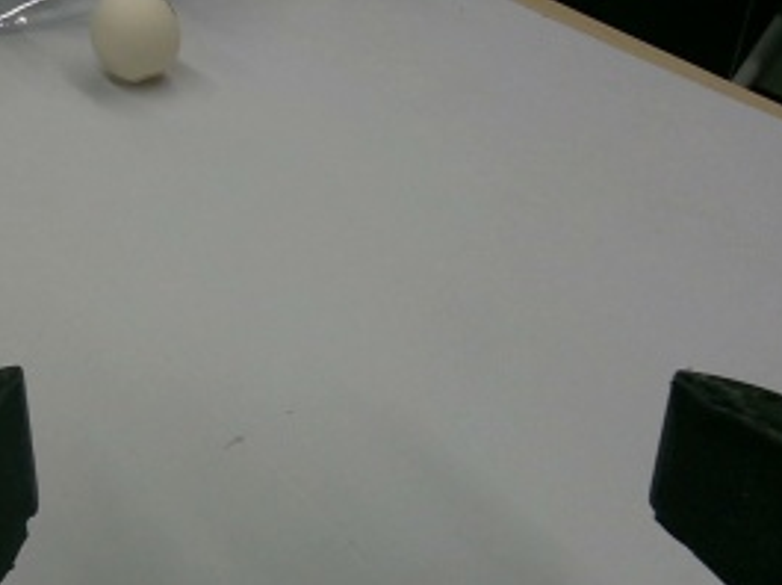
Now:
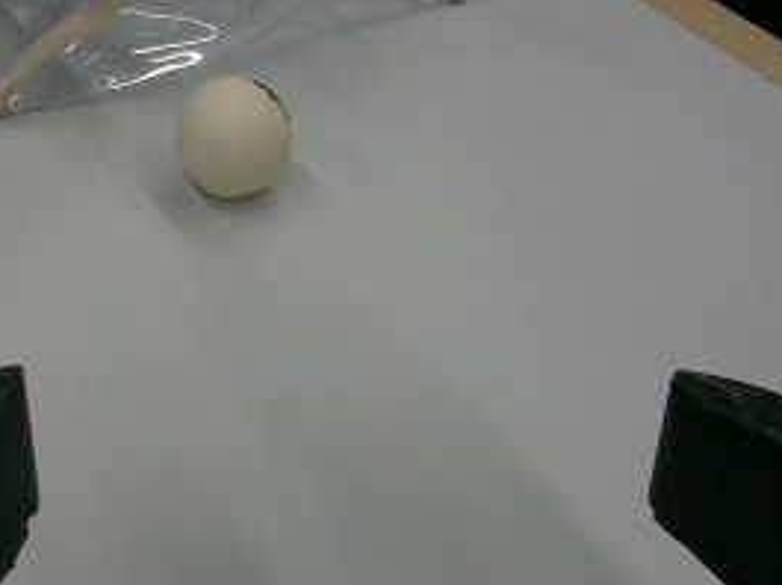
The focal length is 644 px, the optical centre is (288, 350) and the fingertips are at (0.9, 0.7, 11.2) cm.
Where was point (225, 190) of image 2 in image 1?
[132, 74]
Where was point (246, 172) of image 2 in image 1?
[147, 53]
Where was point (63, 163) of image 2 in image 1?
out of view
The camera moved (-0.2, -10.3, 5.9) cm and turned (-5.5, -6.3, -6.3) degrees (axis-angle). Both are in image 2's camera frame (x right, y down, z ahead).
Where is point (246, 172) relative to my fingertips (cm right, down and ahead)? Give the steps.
In image 1: (147, 53)
Lens distortion: small
Corrected for the turn = (147, 53) rotated by (5.5, 6.3, 6.3) degrees = (252, -31)
Parallax in y = -31 - 172 = -203 px
Pixels from centre = -31 - 350 = -381 px
Depth = (focal length × move down - pixels from centre × move ahead) / parallax = (644 × (-10.3) - (-381) × 5.9) / (-203) = (-6633.2 - (-2247.9)) / (-203) = -4385.3 / (-203) = 21.6 cm
Right of the camera = (x - centre x) × depth / focal length = (246 - 288) × 21.6 / 644 = -1.4 cm
Down from the camera = (y - centre y) × depth / focal length = (172 - 350) × 21.6 / 644 = -6.0 cm
Offset = (right, down, depth) - fingertips = (-1.4, -6.0, 21.6) - (0.9, 0.7, 11.2) = (-2.3, -6.7, 10.4) cm
Between the fingers? no
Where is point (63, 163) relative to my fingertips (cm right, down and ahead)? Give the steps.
In image 1: out of view, so can't triangulate
Estimated depth ≈ 23.3 cm
Right of the camera = (x - centre x) × depth / focal length = (63 - 288) × 23.3 / 644 = -8.1 cm
Down from the camera = (y - centre y) × depth / focal length = (163 - 350) × 23.3 / 644 = -6.8 cm
Offset = (right, down, depth) - fingertips = (-8.1, -6.8, 23.3) - (0.9, 0.7, 11.2) = (-9.0, -7.5, 12.1) cm
Between the fingers? no
